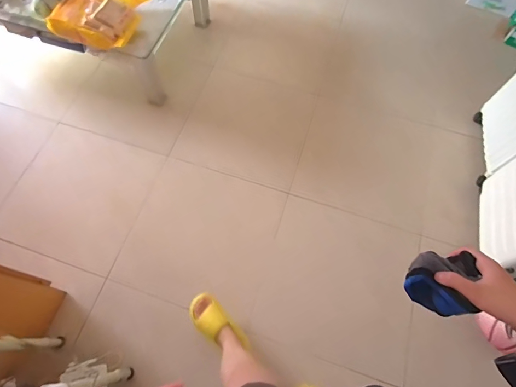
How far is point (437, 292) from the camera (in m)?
0.47
